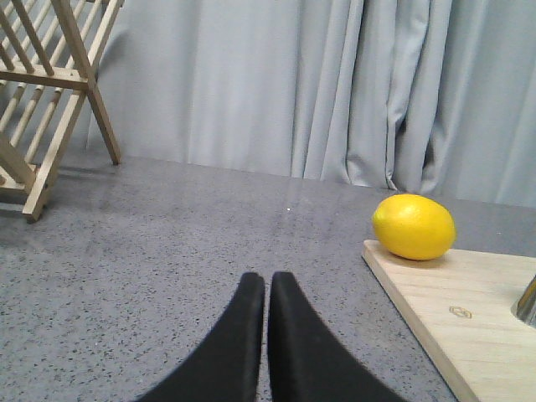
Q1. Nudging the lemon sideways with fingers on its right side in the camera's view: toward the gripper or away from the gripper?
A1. toward the gripper

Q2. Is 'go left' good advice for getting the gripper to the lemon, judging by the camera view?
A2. no

